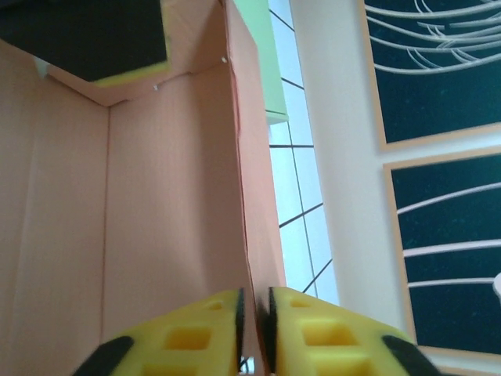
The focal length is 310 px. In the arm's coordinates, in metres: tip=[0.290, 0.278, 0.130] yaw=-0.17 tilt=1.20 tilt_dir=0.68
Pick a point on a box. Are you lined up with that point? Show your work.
Box: pixel (138, 209)
Spot straight below the gripper: (47, 302)
Gap right in the picture ≈ 0.028 m
Gap up in the picture ≈ 0.049 m
Picture right, in the arm's axes = (cos(yaw), sin(yaw)) = (cos(-0.17), sin(-0.17)) = (0.986, -0.169)
Picture up, in the arm's axes = (-sin(yaw), cos(yaw)) = (0.169, 0.986)
Move = gap right × picture right + gap up × picture up = 0.028 × (0.986, -0.169) + 0.049 × (0.169, 0.986) = (0.036, 0.044) m
New position = tip + move = (0.290, 0.278) + (0.036, 0.044) = (0.326, 0.322) m
Distance to move = √(0.036² + 0.044²) = 0.057 m
Lined up (within 0.02 m)? 0.057 ≥ 0.02, so no
